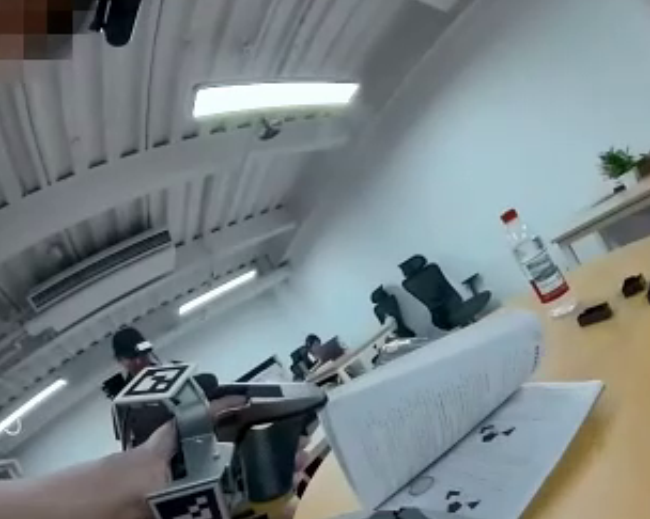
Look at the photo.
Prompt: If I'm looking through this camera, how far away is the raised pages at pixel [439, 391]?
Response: 31 centimeters, roughly.

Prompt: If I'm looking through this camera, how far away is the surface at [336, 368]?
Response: 287 centimeters, roughly.

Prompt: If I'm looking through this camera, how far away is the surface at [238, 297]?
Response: 503 centimeters, roughly.

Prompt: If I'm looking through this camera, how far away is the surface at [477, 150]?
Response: 265 centimeters, roughly.

